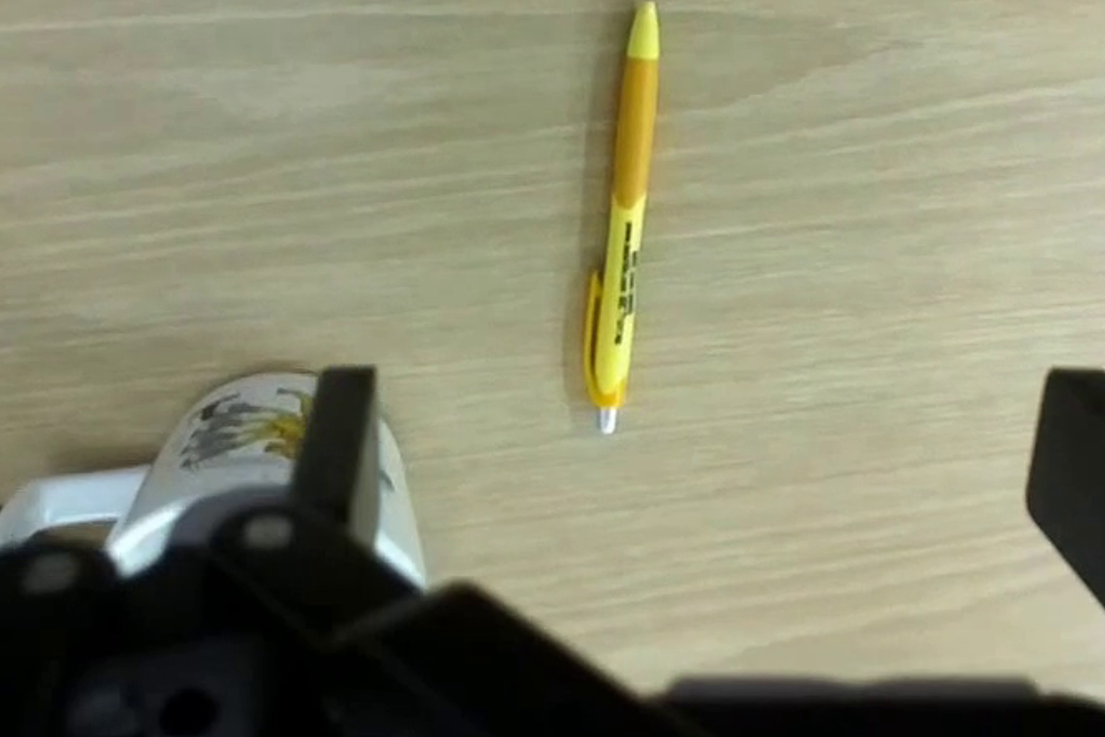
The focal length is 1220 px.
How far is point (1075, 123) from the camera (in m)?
0.372
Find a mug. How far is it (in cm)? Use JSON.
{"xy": [249, 422], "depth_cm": 33.9}
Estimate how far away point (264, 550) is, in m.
0.112
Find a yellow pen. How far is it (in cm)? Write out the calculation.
Position in the image: (629, 211)
Opposite edges: (599, 420), (641, 2)
Span in pixels = √((641 − 599)² + (420 − 2)²) = 420 px
Actual span ≈ 13.2 cm
Distance from the camera = focal length × actual span / span in pixels = 1220 × 13.2 / 420 = 38.3 cm
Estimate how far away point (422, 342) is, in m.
0.384
